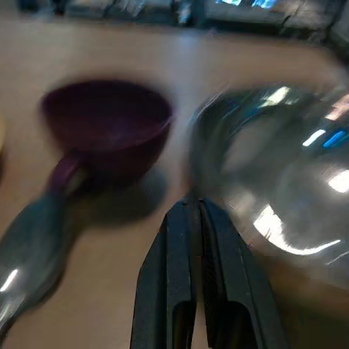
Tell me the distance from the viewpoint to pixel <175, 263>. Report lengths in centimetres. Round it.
approx. 7 cm
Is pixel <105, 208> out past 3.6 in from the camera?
yes
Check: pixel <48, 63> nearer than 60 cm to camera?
yes
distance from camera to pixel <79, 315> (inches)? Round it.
approx. 6 in
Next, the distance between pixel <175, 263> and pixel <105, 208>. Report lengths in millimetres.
approx. 158 mm
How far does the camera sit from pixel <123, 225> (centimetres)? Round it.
approx. 21 cm
